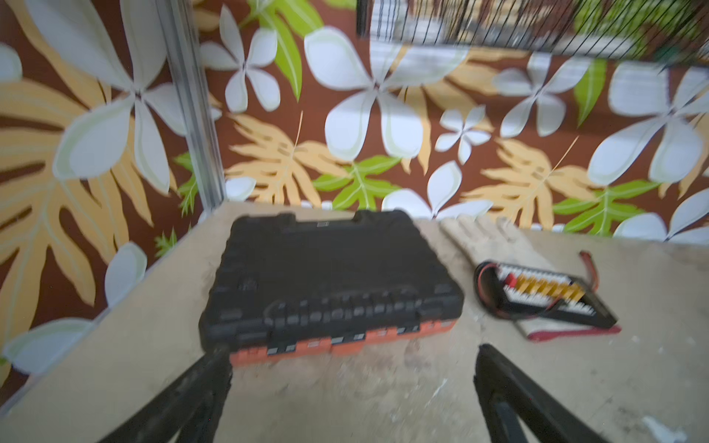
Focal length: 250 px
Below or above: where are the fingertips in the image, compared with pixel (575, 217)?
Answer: below
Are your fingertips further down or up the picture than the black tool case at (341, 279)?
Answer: down
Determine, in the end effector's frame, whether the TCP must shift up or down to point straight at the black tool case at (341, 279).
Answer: down
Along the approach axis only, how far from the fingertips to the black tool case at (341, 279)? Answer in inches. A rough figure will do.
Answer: 6
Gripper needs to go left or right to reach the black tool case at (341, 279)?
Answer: left
